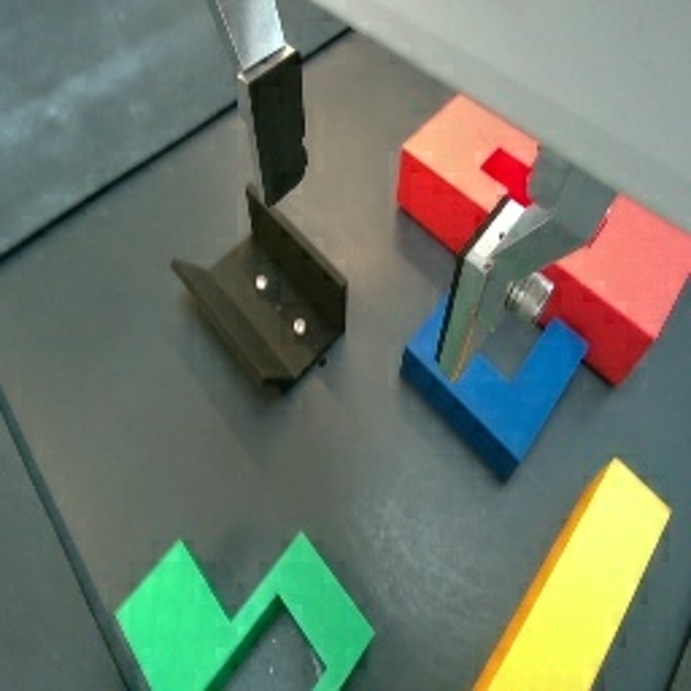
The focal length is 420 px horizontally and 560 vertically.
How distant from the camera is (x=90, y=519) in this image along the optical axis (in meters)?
0.288

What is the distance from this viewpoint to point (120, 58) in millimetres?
433

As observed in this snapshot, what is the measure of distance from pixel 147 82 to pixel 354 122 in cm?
22.7

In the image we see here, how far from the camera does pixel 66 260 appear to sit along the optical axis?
39.2 cm

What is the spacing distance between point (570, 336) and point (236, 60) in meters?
0.284

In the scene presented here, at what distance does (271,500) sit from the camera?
29.5cm

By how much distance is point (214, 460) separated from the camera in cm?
30.7

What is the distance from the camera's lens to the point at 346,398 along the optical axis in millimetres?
330

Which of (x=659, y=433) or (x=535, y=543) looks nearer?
(x=535, y=543)

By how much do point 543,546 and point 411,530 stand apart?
0.089 m

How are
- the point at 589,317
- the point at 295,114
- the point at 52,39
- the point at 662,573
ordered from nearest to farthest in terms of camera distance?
1. the point at 295,114
2. the point at 662,573
3. the point at 589,317
4. the point at 52,39

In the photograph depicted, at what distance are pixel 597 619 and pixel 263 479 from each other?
21.3 centimetres

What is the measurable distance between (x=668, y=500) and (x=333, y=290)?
265 millimetres

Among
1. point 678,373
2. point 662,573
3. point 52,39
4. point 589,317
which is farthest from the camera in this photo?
point 52,39

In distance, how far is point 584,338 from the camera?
1.079ft

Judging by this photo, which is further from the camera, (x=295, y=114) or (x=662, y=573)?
(x=662, y=573)

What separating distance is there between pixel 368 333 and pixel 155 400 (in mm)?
176

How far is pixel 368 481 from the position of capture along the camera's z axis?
11.84 inches

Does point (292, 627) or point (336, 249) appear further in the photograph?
point (336, 249)

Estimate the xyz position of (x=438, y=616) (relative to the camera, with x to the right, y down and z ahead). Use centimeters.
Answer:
(6.3, 12.8, 26.3)

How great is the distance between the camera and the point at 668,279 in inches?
12.24

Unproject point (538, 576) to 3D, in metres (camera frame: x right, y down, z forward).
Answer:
(0.127, 0.110, 0.265)

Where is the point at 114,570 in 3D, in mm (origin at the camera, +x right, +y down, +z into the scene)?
(-147, 111, 274)
